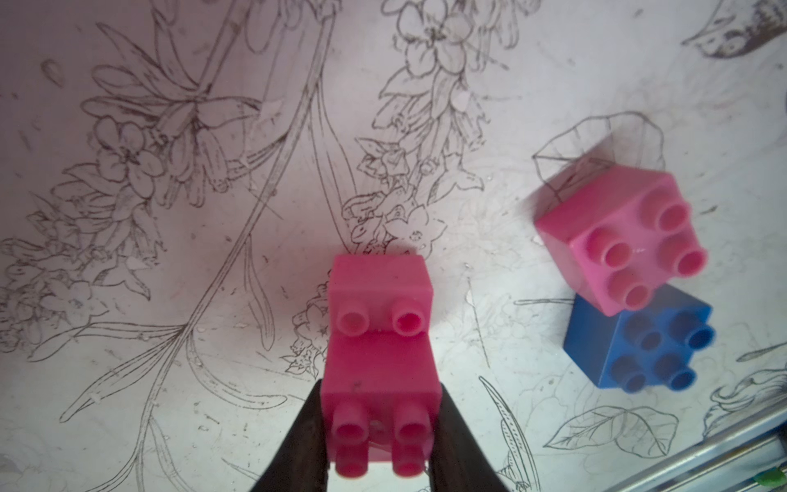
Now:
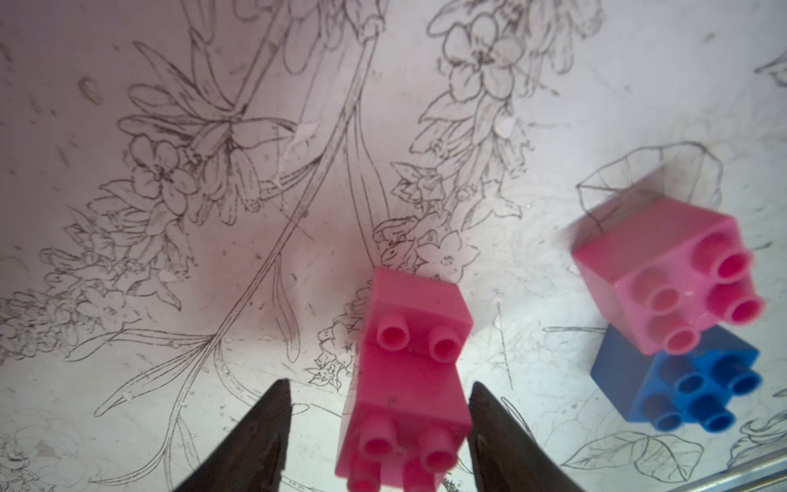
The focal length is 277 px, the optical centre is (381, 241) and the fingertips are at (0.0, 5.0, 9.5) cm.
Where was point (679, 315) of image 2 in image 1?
[633, 271]
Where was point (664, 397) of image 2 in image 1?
[629, 358]
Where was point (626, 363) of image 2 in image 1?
[593, 329]
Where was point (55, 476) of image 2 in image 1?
out of view
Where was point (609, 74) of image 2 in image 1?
[553, 48]
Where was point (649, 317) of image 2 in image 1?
[606, 276]
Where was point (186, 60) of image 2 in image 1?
[149, 40]
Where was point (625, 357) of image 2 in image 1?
[592, 323]
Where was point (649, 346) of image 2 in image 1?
[609, 306]
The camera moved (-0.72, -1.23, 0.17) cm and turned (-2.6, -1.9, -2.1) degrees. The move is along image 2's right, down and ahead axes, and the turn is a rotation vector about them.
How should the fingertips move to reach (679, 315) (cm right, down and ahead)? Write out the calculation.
Match in image 1: (633, 271)
Lens distortion: small
Corrected for the turn = (633, 271) rotated by (2.6, 1.9, 2.1) degrees = (648, 269)
Parallax in y = 269 - 315 = -46 px
Pixels from centre = 269 - 241 = 28 px
Depth = (focal length * move down - pixels from centre * move ahead) / parallax = (277 * (-1.23) - 28 * 0.17) / (-46) = (-340.71 - 4.76) / (-46) = -345.47 / (-46) = 7.5 cm
Right of the camera ≈ 8.2 cm
Down from the camera ≈ 1.9 cm
Offset = (right, down, depth) - fingertips = (8.2, 1.9, 7.5) - (0.0, 5.0, 9.5) = (8.2, -3.1, -2.0) cm
If I closed now, would that point be between the fingertips? no
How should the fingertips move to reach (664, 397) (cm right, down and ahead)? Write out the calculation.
Match in image 1: (629, 358)
Lens distortion: small
Corrected for the turn = (629, 358) rotated by (2.6, 1.9, 2.1) degrees = (637, 356)
Parallax in y = 356 - 397 = -41 px
Pixels from centre = 356 - 241 = 115 px
Depth = (focal length * move down - pixels from centre * move ahead) / parallax = (277 * (-1.23) - 115 * 0.17) / (-41) = (-340.71 - 19.55) / (-41) = -360.26 / (-41) = 8.8 cm
Right of the camera ≈ 9.1 cm
Down from the camera ≈ 4.7 cm
Offset = (right, down, depth) - fingertips = (9.1, 4.7, 8.8) - (0.0, 5.0, 9.5) = (9.1, -0.3, -0.7) cm
If I closed now, would that point be between the fingertips? no
